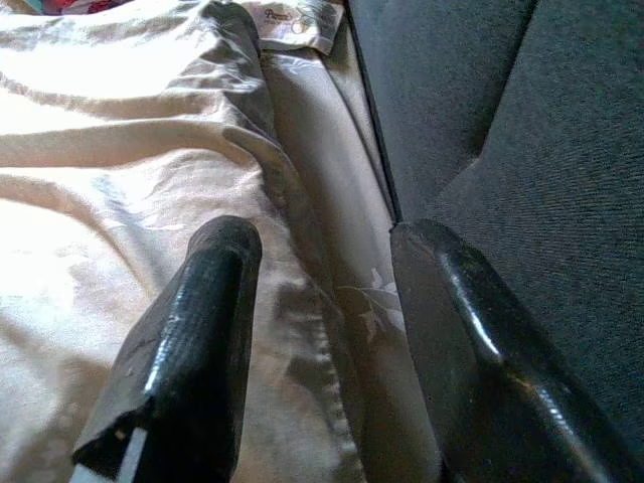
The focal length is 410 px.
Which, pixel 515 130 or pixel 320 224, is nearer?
pixel 515 130

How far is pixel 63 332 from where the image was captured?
217mm

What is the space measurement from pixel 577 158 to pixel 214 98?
11.35 inches

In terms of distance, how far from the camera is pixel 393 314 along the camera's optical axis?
372 mm

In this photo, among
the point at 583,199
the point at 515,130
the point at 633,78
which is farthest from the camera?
the point at 515,130

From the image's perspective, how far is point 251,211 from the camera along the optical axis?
0.274 meters

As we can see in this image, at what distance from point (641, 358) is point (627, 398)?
1.5 centimetres

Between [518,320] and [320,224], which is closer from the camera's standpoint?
[518,320]

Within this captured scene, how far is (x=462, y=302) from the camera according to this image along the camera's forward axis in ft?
0.216

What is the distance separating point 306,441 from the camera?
199mm

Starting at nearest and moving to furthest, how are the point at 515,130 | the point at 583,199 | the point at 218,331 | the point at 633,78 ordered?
the point at 218,331 < the point at 633,78 < the point at 583,199 < the point at 515,130

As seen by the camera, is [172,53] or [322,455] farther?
[172,53]

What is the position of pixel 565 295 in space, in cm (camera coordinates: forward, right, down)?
(14.8, 8.9, 2.3)

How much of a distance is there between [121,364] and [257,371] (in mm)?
156

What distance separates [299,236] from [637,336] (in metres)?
0.214

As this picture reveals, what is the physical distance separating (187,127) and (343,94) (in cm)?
32.5

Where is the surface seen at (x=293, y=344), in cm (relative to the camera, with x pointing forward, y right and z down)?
(22.6, -1.5, 6.1)

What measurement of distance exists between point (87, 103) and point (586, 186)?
39.7 centimetres

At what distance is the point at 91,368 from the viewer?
201mm

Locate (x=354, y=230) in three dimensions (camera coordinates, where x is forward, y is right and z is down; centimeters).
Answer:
(43.0, 3.6, -0.3)

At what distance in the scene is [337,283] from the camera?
380 millimetres

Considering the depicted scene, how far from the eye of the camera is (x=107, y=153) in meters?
0.321

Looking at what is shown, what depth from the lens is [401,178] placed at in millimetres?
392
